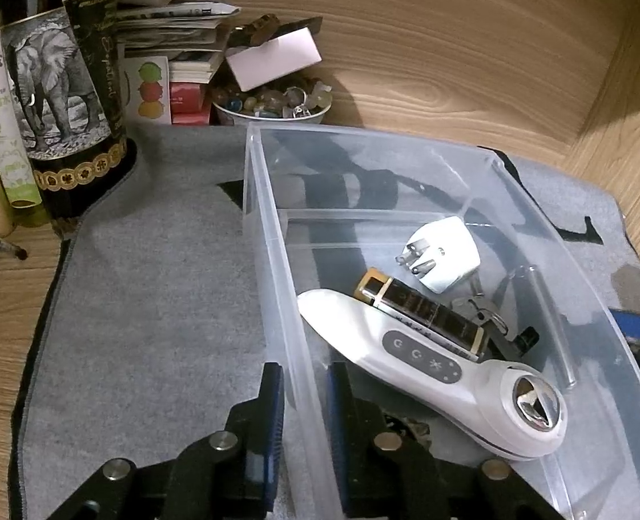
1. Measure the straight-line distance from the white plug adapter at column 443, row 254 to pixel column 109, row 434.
~19.8 centimetres
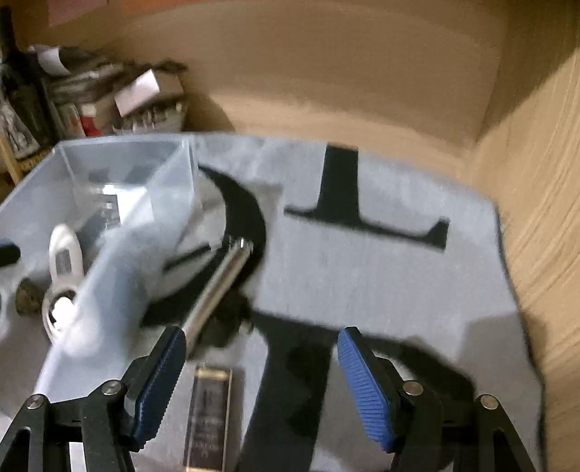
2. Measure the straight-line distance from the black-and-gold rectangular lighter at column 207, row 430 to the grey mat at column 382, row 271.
~17.6 centimetres
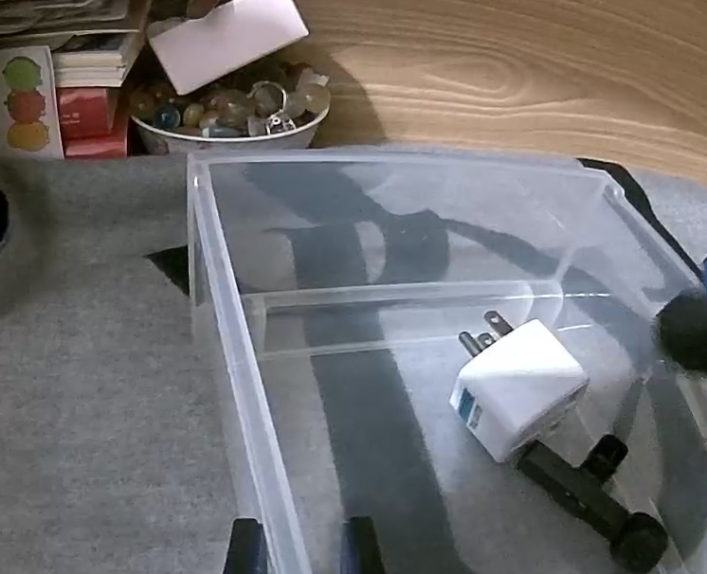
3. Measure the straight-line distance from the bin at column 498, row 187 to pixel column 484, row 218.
~1.4 centimetres
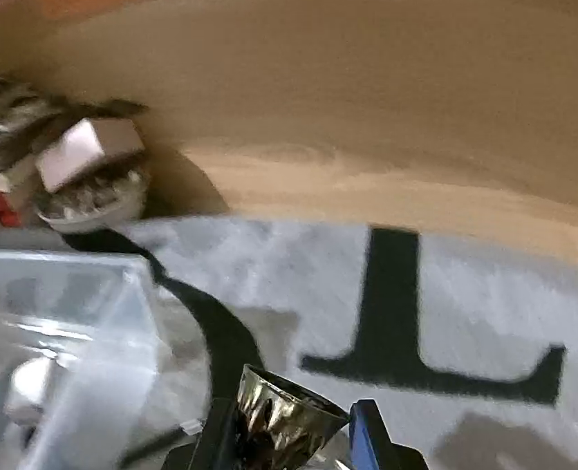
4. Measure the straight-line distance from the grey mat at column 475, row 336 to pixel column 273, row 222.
~18.5 centimetres
